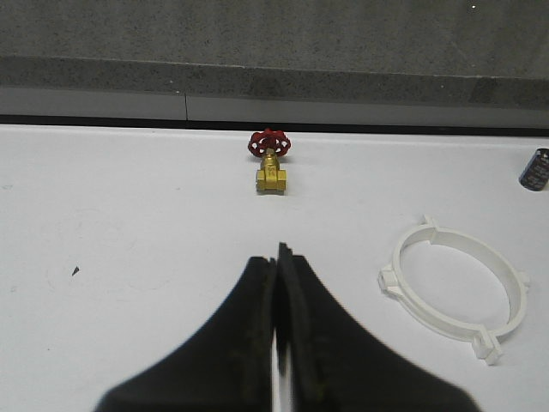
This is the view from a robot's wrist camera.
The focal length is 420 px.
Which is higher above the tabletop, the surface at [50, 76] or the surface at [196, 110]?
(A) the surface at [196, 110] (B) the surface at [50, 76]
B
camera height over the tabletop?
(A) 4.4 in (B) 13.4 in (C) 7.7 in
B
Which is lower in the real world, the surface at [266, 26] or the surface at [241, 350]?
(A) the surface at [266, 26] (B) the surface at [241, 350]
A
